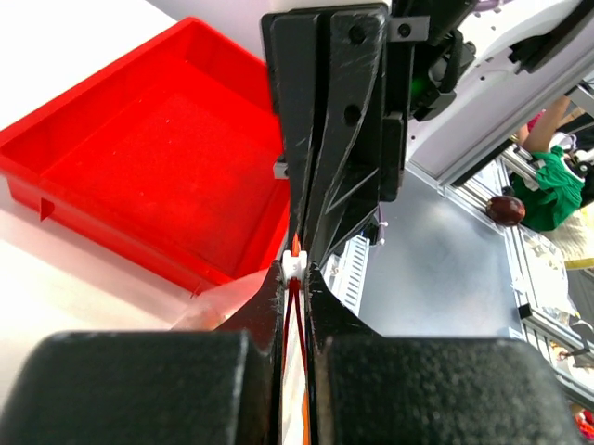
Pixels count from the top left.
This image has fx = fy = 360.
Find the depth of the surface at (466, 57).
11.9 inches
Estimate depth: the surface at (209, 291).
14.9 inches
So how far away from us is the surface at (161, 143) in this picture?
20.4 inches
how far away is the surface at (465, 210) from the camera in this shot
34.7 inches
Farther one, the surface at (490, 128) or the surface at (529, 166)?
the surface at (529, 166)
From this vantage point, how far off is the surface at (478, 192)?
38.7 inches
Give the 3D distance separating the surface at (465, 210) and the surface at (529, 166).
23.6 inches
